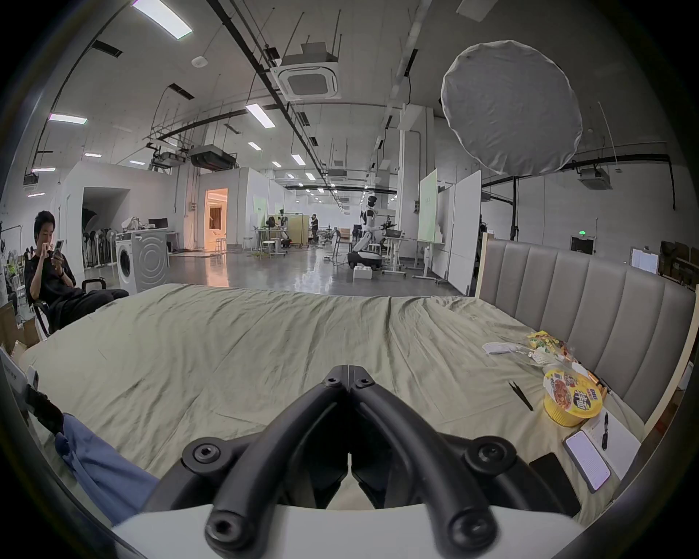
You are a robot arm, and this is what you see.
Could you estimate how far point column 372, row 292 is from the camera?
2.89 m
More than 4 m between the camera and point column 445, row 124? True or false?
true
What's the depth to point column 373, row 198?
4.04 m
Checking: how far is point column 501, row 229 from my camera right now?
6.92 m
